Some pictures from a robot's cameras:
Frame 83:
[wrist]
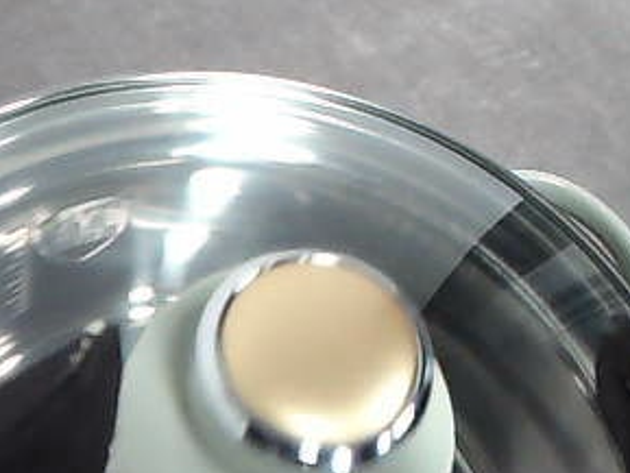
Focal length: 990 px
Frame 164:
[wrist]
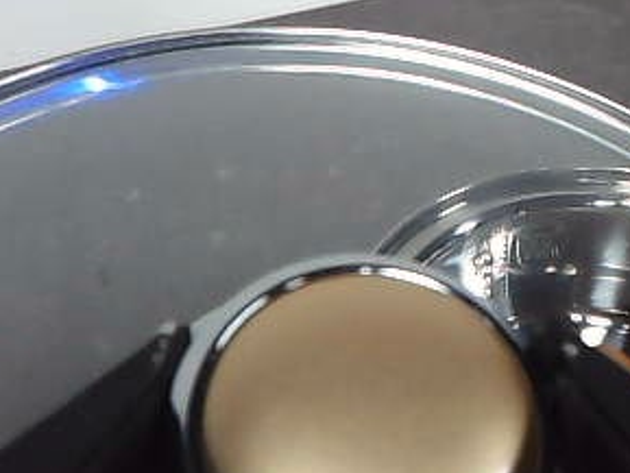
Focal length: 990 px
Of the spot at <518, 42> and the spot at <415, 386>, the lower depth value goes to the spot at <415, 386>.
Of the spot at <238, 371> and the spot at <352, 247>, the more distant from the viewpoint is the spot at <352, 247>.
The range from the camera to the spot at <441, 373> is 10.5 cm.
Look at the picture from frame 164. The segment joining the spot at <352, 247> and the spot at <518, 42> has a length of 62.0 cm.
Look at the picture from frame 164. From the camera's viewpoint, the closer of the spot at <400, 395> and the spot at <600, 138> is the spot at <400, 395>.
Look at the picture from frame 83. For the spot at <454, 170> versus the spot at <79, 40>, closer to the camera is the spot at <454, 170>.
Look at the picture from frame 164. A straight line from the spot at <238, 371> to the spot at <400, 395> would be 1.7 cm long.
